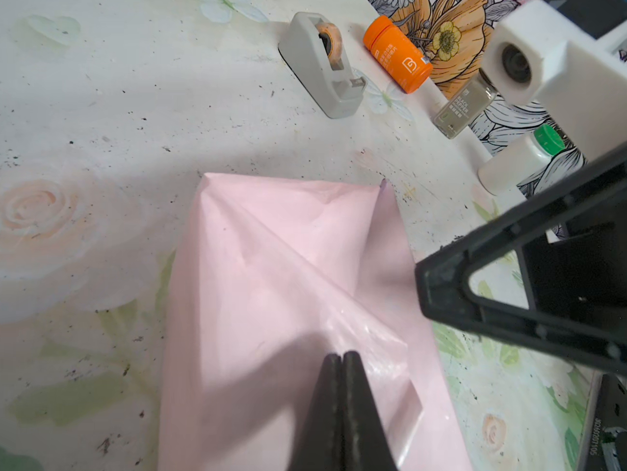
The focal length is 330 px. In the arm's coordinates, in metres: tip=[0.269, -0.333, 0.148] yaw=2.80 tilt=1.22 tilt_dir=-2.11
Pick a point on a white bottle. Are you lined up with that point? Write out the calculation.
White bottle: at (526, 155)
Going straight down, the gripper lands at: (224, 429)
Error right in the image ≈ 0.318 m
Error up in the image ≈ 0.289 m
Image right, in the arm's axes = (cos(yaw), sin(yaw)) = (cos(2.80), sin(2.80)) = (-0.942, 0.335)
Image up, in the arm's axes = (-sin(yaw), cos(yaw)) = (-0.335, -0.942)
Move = error right · image right + error up · image up = 0.318 · (-0.942, 0.335) + 0.289 · (-0.335, -0.942) = (-0.396, -0.166) m
Goal = tip + move = (0.269, -0.333) + (-0.396, -0.166) = (-0.127, -0.499) m
Distance to move = √((-0.396)² + (-0.166)²) = 0.429 m
Lined up (within 0.02 m)? 0.429 ≥ 0.02, so no
